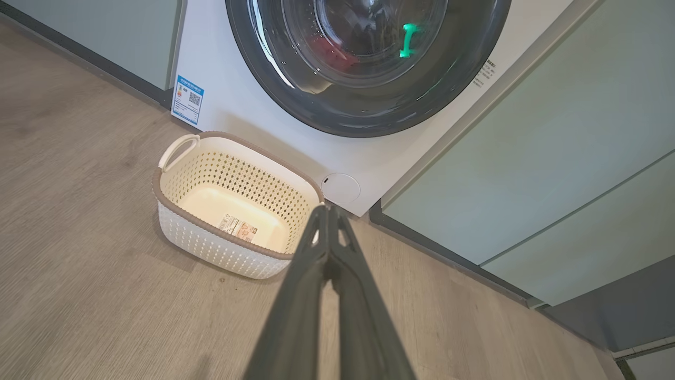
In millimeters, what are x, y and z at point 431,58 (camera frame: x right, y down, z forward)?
(177, -229, 474)

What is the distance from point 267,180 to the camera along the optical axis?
61.7 centimetres

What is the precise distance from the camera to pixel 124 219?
48.4 centimetres

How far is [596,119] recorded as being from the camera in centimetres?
51.3

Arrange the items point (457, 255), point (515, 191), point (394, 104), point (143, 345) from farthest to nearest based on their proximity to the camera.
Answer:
point (457, 255) > point (515, 191) > point (394, 104) > point (143, 345)

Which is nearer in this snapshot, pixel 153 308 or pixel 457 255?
pixel 153 308

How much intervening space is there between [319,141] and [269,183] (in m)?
0.161

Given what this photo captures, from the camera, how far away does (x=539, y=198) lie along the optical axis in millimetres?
657

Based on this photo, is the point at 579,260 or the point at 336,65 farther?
the point at 579,260

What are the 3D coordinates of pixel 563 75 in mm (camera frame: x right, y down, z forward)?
(432, -204, 471)

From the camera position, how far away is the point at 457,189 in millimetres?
677

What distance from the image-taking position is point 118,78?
0.665 metres

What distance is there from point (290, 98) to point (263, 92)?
85 millimetres

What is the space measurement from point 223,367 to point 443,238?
663 millimetres

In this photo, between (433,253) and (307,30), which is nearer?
(307,30)

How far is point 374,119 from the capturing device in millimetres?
542

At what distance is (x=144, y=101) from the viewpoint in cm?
71.1

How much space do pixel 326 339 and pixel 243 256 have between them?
0.848 feet

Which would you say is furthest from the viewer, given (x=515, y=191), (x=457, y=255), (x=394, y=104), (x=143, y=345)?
(x=457, y=255)

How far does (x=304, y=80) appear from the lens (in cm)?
53.5

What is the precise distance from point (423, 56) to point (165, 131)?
65.2cm

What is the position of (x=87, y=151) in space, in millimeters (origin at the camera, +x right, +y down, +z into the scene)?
(-540, -68, 541)

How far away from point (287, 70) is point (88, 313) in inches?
20.91
